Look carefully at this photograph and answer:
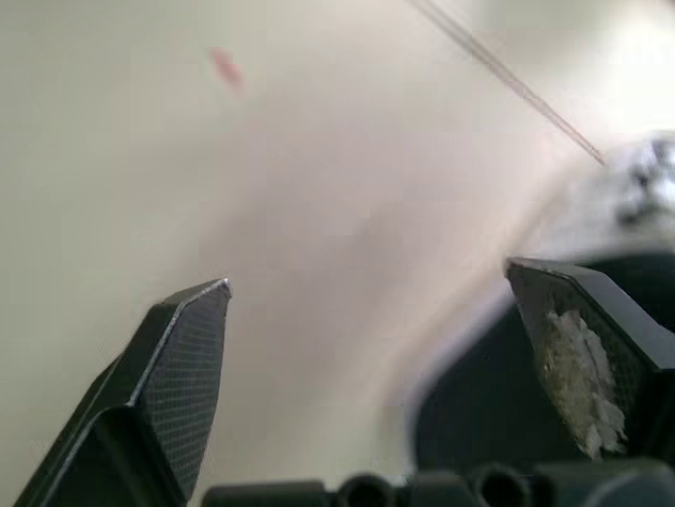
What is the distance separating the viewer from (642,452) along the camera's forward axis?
6.0cm

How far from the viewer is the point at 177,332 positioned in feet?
0.241

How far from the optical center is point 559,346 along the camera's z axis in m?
0.080

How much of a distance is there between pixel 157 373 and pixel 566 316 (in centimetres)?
7.3

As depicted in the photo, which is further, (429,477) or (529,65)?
(529,65)

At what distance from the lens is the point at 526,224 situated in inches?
8.84

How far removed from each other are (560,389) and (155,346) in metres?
0.075

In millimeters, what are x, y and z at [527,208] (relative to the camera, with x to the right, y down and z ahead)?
(105, -25, 228)

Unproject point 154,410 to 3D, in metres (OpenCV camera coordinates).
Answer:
(-0.028, 0.024, 0.063)

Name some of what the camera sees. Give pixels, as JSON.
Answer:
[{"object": "sandal", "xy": [623, 199]}]

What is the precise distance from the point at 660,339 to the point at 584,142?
234 millimetres

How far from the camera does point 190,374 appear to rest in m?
0.076

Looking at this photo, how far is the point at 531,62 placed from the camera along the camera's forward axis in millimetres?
263

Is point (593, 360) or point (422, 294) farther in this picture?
point (422, 294)

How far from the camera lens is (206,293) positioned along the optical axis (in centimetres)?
9.1

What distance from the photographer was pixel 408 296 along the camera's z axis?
192 mm

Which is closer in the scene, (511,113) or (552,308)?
(552,308)

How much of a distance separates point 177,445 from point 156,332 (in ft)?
0.063
